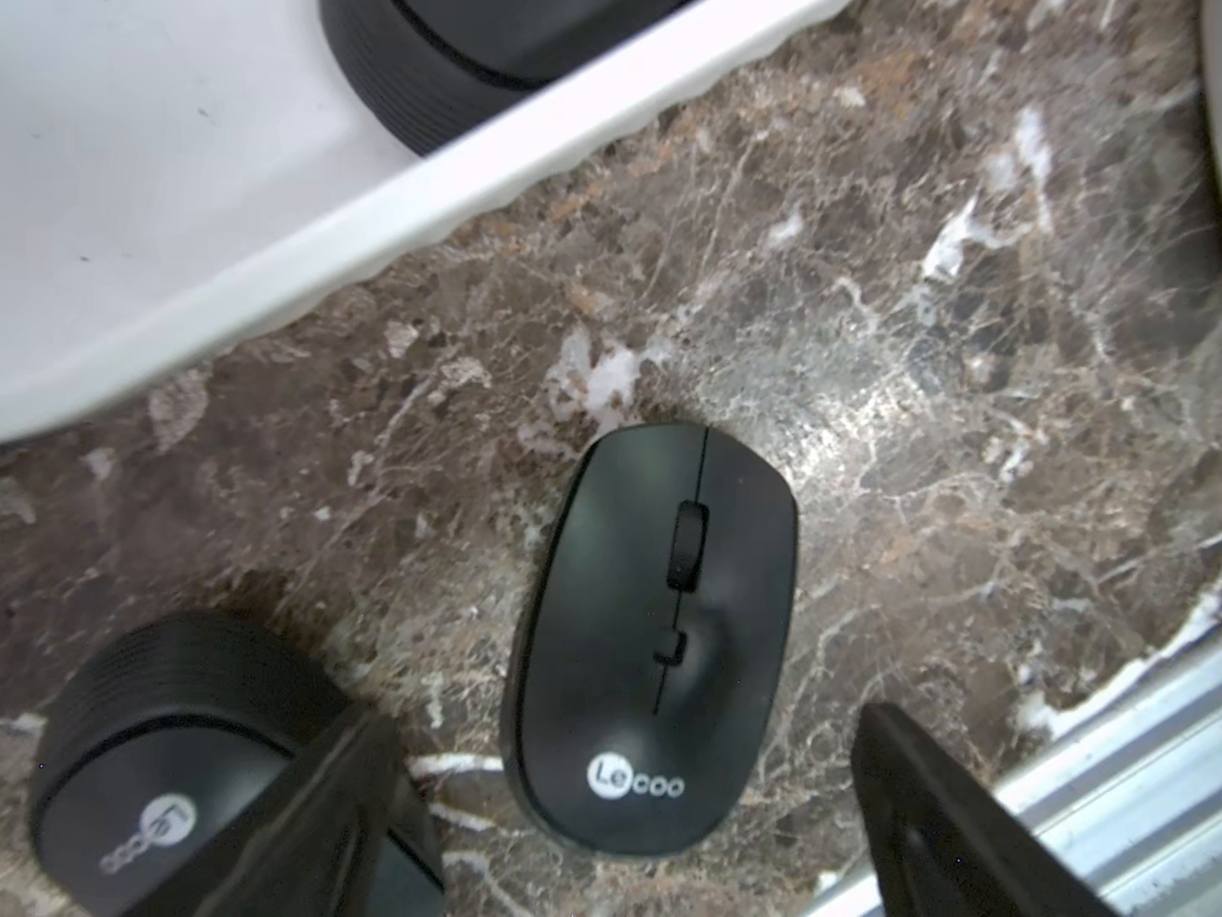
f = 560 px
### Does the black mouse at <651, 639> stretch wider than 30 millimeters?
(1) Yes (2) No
1

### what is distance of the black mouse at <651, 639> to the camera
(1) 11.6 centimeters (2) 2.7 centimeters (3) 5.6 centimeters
1

